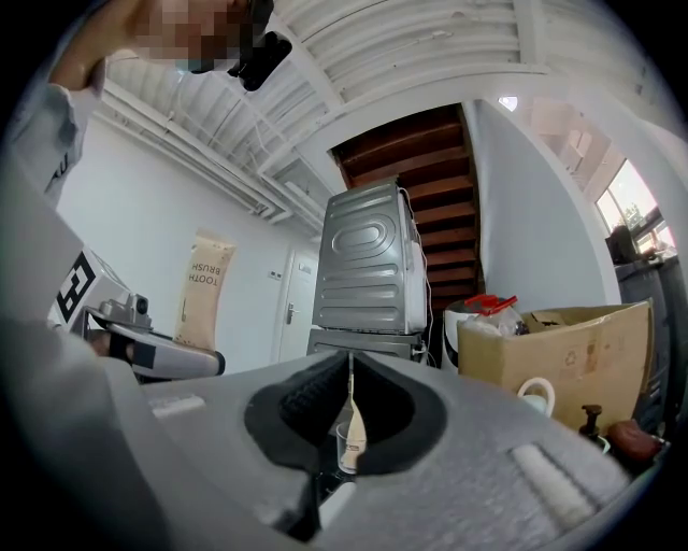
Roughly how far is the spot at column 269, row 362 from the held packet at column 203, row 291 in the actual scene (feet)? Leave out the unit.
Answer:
8.1
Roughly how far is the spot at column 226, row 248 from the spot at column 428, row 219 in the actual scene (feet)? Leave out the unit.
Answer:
6.1
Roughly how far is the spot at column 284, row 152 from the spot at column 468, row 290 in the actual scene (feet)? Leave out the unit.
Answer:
9.2
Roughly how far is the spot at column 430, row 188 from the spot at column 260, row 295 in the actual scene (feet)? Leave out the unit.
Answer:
7.9
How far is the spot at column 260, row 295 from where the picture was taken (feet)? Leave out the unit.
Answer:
6.8
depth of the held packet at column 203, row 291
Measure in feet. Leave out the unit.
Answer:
0.4
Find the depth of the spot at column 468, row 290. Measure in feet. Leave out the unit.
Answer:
6.7
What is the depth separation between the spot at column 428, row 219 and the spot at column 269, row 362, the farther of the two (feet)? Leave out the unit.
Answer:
1.2
